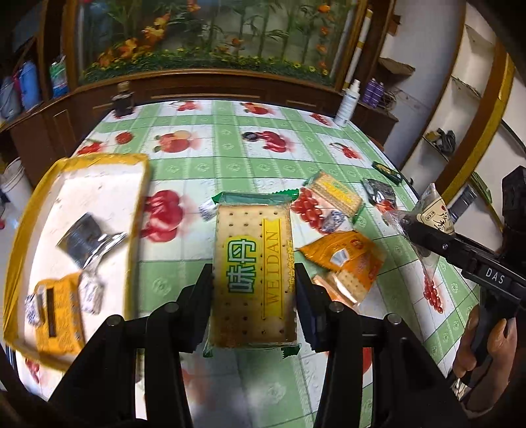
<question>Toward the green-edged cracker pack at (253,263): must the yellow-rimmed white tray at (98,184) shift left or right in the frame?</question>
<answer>Right</answer>
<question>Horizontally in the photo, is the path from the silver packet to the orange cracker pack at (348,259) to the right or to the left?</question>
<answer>Right</answer>
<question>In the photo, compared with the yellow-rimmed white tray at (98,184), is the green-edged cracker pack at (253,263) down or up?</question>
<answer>Down</answer>
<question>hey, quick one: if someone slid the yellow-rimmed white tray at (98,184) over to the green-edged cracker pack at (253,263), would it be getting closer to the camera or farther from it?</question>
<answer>Closer</answer>
